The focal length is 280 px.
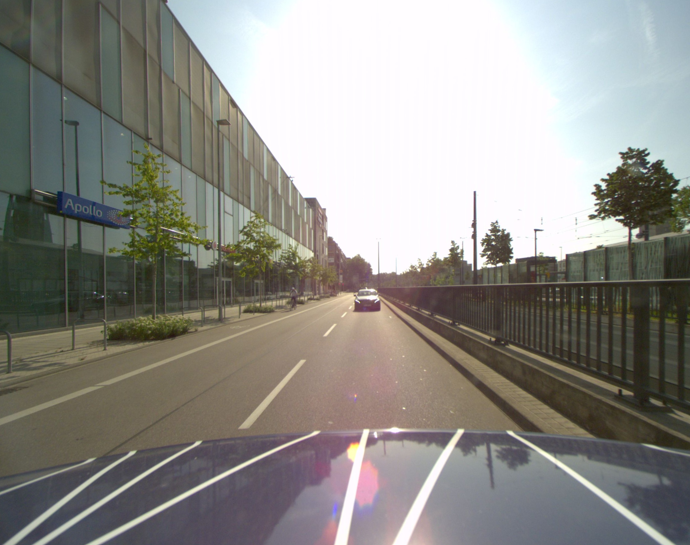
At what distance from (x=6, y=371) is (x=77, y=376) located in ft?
3.59

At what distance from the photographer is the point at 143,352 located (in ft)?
27.9

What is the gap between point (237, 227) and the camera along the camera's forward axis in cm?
2510

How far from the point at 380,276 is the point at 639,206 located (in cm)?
6658

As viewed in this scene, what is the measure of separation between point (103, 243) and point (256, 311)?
8818 millimetres

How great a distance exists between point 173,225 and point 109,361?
5006mm

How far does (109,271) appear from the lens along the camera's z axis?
53.8m

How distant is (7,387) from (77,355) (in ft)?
8.42

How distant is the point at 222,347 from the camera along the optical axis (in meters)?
8.69

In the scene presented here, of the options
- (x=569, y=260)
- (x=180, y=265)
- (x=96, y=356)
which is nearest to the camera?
(x=96, y=356)

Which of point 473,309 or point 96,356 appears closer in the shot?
point 473,309

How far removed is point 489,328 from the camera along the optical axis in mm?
4722

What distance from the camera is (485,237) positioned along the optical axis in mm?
19365

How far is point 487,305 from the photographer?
16.1ft

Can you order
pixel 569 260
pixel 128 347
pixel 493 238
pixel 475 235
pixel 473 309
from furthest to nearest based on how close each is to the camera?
pixel 475 235 > pixel 493 238 > pixel 569 260 > pixel 128 347 > pixel 473 309

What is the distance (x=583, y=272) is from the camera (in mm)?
12659

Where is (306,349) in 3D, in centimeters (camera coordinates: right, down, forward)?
(-103, 216, 775)

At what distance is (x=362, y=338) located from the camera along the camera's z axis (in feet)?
30.1

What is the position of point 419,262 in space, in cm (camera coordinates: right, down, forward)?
(1353, -172, 4918)

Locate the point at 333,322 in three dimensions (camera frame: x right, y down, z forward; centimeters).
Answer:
(-51, 248, 1373)

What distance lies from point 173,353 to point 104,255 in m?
4.87

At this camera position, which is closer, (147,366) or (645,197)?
(147,366)

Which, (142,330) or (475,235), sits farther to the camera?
(475,235)
